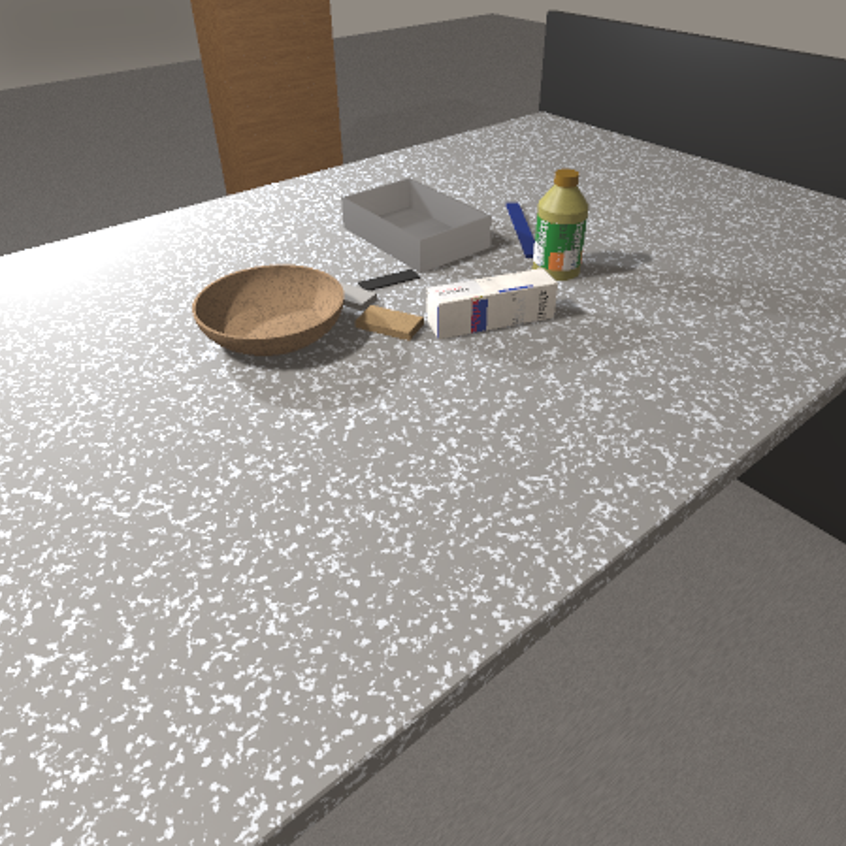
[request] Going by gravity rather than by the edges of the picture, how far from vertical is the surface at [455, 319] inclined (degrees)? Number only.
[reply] 0
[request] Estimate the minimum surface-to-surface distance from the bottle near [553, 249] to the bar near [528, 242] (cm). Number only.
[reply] 0.9
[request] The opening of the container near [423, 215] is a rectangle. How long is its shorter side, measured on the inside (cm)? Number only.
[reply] 12.0
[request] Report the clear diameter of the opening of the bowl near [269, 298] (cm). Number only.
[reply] 16.3
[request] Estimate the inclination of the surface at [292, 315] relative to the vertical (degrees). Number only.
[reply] 90
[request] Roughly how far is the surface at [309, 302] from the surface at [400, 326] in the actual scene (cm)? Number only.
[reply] 12.8
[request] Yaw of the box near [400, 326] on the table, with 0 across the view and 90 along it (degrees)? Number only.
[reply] 25
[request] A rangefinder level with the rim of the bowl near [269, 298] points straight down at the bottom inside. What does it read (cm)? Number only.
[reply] 3.8
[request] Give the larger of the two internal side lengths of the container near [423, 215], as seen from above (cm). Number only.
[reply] 18.2
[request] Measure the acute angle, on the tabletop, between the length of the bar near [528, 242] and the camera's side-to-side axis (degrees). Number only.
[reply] 87
